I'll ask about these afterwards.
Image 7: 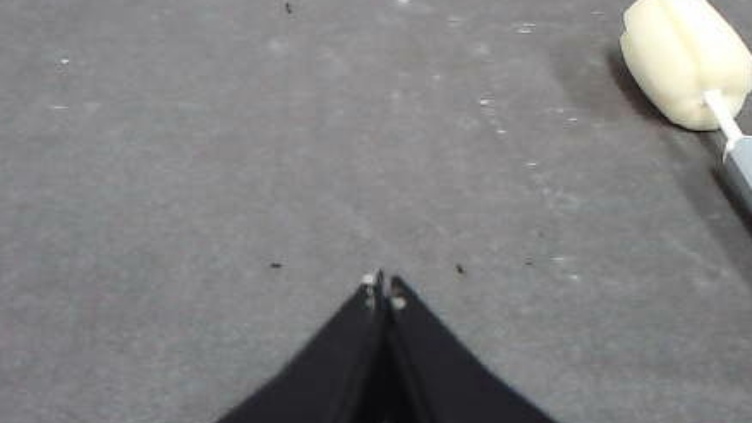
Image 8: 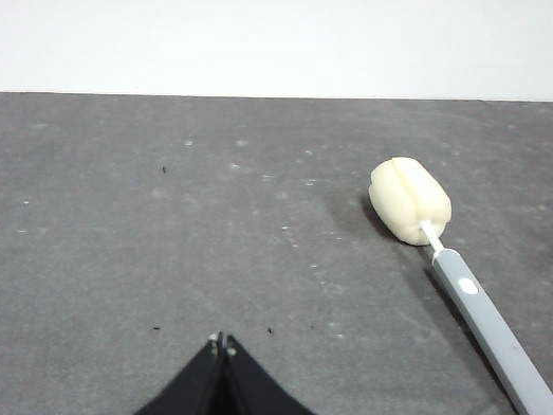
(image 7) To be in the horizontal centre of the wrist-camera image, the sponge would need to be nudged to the left.
